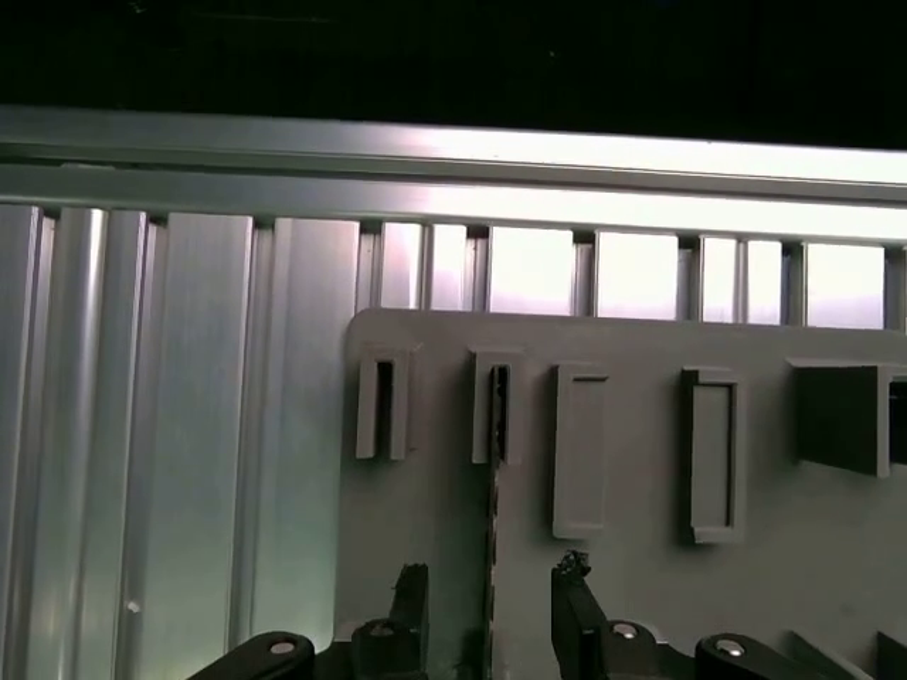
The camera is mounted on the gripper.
Input: Tell me the distance from the viewpoint to the grey holder block seen at (713,403).
Options: 103 mm | 191 mm
Output: 191 mm
Input: Sanity check: how long is the grey holder block seen at (713,403) really?
Options: 58 mm | 32 mm
Output: 58 mm
Input: Tell me how wide the grey holder block seen at (713,403) is.
Options: 32 mm | 20 mm
Output: 20 mm
